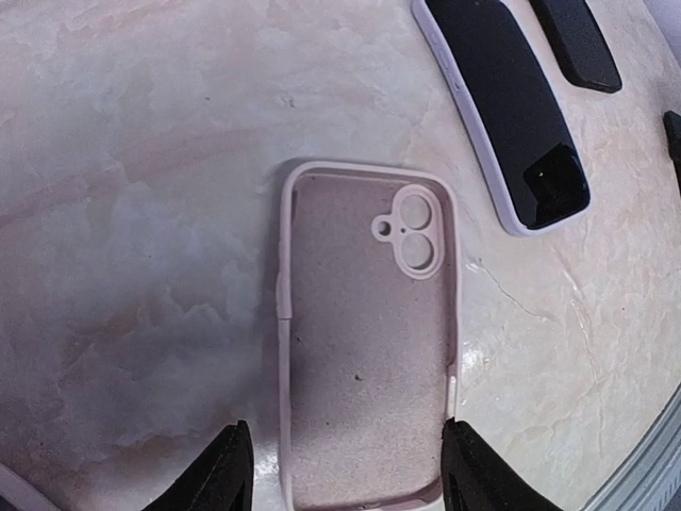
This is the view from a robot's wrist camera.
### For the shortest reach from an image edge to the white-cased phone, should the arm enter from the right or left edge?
right

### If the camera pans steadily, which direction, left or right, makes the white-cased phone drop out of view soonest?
left

